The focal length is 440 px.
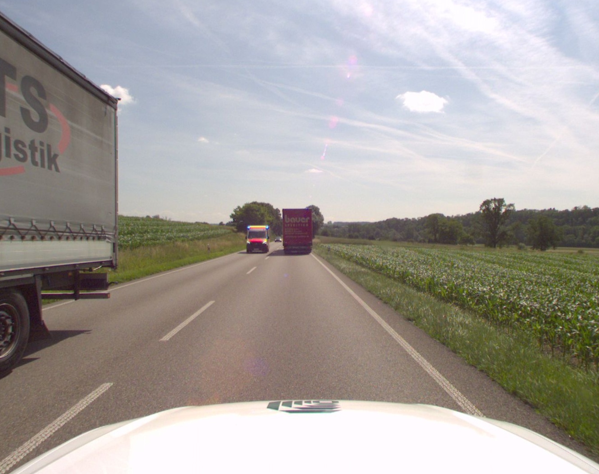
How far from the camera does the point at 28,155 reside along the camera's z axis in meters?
5.21

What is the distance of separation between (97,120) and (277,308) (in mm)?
4872

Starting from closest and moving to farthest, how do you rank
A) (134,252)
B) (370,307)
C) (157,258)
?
1. (134,252)
2. (370,307)
3. (157,258)

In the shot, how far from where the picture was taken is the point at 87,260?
263 inches

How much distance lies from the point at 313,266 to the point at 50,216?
684 inches

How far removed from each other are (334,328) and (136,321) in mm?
3793

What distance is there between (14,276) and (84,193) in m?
2.08

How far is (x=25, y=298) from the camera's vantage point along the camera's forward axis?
17.1ft

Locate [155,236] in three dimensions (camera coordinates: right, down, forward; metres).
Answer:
(-11.94, 0.01, 36.22)

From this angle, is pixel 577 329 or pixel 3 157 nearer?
pixel 3 157

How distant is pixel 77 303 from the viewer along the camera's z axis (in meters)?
6.50

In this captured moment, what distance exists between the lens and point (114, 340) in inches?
264

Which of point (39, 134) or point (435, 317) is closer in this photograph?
point (39, 134)

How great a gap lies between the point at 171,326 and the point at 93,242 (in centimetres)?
190

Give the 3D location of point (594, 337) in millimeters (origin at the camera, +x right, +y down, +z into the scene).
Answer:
(5633, 1894, 8441)

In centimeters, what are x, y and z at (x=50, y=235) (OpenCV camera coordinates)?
(-325, -2, 570)

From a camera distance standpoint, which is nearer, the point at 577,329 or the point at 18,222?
the point at 18,222

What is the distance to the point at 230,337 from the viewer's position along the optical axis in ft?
21.9

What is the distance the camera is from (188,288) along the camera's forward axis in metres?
13.5

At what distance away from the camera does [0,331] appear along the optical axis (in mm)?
4808

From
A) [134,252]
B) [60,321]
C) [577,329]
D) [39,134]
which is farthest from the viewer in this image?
[134,252]

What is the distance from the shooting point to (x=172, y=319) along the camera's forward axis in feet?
27.7

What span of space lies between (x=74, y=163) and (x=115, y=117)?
5.92ft
